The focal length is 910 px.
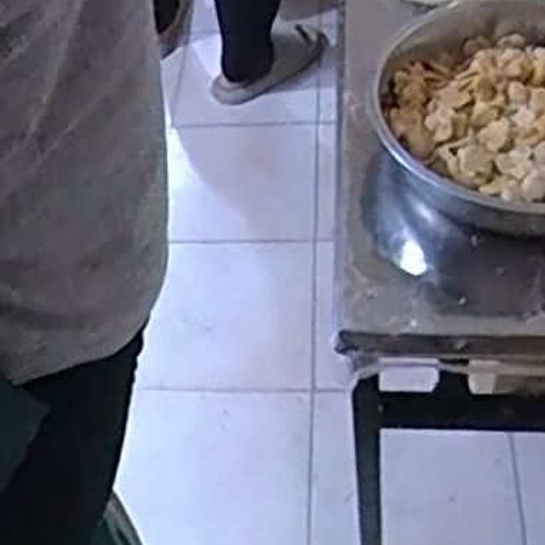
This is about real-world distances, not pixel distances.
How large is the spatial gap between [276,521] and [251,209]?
2.056 feet

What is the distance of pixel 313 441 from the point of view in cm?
140.9

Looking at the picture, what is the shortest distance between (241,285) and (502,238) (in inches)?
35.33

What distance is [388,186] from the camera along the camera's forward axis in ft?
2.743

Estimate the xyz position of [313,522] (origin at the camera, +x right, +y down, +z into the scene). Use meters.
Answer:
(0.059, 0.356, 1.350)

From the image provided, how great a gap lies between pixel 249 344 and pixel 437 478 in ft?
1.176

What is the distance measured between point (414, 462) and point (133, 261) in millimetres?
1142

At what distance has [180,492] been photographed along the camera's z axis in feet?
4.547

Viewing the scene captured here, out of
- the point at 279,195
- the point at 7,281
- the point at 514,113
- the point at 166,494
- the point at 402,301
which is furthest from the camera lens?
the point at 279,195

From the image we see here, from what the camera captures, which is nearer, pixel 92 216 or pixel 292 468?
pixel 92 216

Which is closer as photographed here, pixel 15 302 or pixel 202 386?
pixel 15 302

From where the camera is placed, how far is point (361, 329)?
0.724 meters

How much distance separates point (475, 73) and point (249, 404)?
778 millimetres

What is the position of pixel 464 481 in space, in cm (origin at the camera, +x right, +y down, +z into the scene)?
(28.0, 30.3, 137.2)

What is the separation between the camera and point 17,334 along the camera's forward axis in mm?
305

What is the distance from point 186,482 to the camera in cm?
139.6

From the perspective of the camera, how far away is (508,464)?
1.347 m

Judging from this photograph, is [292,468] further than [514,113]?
Yes

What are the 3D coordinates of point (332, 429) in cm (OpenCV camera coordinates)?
(9.0, 23.4, 140.1)

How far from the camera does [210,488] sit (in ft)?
4.565

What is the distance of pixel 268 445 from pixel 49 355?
3.680 ft

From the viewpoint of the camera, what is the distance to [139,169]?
0.976ft

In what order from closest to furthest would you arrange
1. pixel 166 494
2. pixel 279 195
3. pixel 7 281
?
pixel 7 281, pixel 166 494, pixel 279 195
